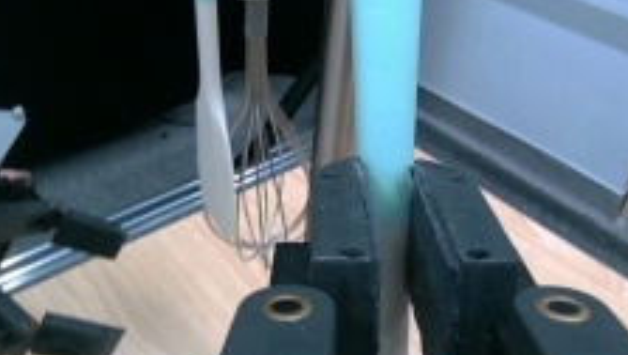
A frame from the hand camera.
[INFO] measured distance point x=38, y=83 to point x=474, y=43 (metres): 1.1
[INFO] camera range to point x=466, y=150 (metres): 1.7
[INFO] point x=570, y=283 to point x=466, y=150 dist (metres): 1.2
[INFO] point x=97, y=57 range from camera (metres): 1.4
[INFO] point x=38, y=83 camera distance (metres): 1.4
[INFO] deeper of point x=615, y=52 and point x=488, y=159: point x=488, y=159
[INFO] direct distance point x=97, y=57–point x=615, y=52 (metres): 1.2
